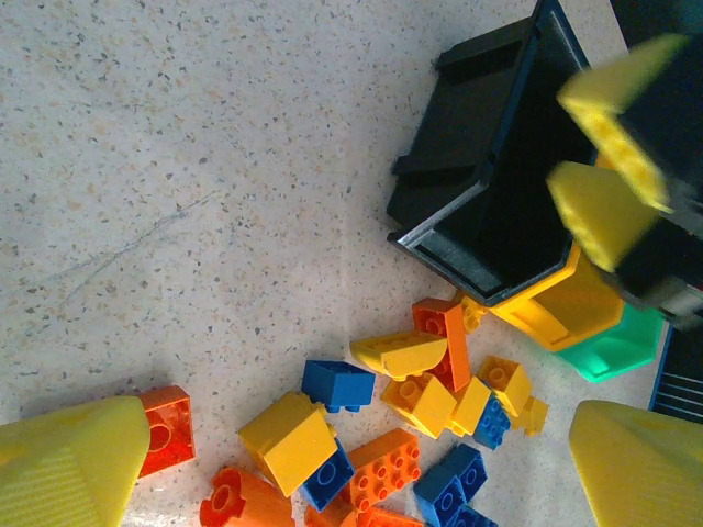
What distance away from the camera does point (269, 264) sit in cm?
24.5

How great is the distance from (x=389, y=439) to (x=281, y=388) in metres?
0.101

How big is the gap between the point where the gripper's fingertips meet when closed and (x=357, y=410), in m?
0.171

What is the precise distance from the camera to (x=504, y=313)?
336mm

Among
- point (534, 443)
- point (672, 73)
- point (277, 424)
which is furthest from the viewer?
point (534, 443)

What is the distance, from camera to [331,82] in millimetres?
262

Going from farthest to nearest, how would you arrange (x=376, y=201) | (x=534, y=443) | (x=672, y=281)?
(x=534, y=443), (x=376, y=201), (x=672, y=281)

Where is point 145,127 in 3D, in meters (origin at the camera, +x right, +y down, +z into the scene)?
(-0.096, -0.063, 0.199)

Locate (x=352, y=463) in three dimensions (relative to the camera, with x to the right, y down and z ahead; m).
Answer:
(0.000, 0.132, 0.280)

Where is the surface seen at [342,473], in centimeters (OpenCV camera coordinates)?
(-0.6, 13.0, 26.3)

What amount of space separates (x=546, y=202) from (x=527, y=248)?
34mm

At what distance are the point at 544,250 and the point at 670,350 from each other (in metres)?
0.668

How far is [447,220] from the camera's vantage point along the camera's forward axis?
0.885ft

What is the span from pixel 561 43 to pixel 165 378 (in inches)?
12.52

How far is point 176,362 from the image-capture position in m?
0.216

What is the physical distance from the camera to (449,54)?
308 mm

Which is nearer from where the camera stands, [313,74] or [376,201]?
[313,74]

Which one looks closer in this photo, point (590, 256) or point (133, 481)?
point (133, 481)

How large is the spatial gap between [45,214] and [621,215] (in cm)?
27.7

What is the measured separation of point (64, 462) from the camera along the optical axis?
0.069 metres

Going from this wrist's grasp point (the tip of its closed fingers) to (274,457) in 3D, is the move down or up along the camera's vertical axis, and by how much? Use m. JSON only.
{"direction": "down", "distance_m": 0.066}

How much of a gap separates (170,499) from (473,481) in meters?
0.248

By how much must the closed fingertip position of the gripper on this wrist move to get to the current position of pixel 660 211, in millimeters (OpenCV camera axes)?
(109, -53, 58)

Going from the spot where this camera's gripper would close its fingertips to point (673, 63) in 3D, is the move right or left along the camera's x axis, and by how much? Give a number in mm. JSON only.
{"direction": "right", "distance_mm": 108}

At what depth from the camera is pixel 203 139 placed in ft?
0.709

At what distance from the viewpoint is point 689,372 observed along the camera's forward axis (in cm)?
73.4

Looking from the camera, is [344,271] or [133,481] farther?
[344,271]
